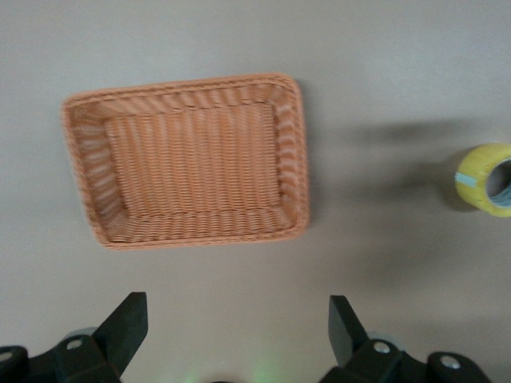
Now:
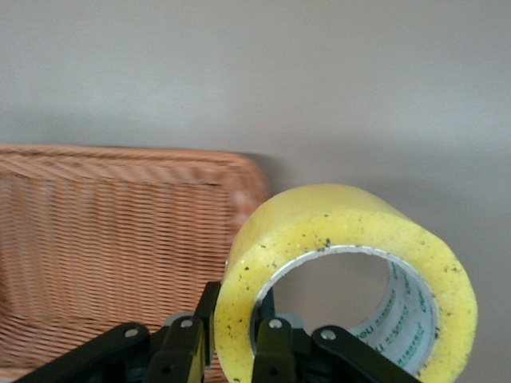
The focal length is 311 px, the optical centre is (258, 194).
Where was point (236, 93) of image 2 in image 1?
[270, 38]
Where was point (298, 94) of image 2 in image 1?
[310, 33]
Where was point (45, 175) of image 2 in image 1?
[148, 111]
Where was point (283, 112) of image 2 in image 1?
[302, 46]
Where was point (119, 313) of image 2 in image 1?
[204, 204]
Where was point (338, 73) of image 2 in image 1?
[335, 15]
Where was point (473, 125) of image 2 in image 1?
[427, 39]
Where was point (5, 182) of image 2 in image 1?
[119, 121]
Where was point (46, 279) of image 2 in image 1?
[152, 187]
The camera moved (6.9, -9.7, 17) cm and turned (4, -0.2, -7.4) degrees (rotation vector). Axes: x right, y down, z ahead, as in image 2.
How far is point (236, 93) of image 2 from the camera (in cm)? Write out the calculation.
In image 1: (270, 38)
Lens distortion: small
Without the rotation = (270, 38) rotated by (-4, 0.2, 7.4) degrees = (289, 67)
Disparity in x = 289 − 236 = 53 px
Pixels from centre = 289 − 258 = 31 px
Depth = (focal length × move right − pixels from centre × move ahead) ÷ disparity = (311 × 6.9 − 31 × 17) ÷ 53 = (2145.9 − 527) ÷ 53 = 1618.9 ÷ 53 = 30.5 cm
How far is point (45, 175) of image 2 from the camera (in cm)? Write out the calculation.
In image 1: (148, 111)
Lens distortion: small
Without the rotation = (148, 111) rotated by (-4, 0.2, 7.4) degrees = (161, 121)
Disparity in x = 161 − 45 = 116 px
Pixels from centre = 161 − 258 = -97 px
Depth = (focal length × move right − pixels from centre × move ahead) ÷ disparity = (311 × 6.9 − (-97) × 17) ÷ 116 = (2145.9 − (-1649)) ÷ 116 = 3794.9 ÷ 116 = 32.7 cm
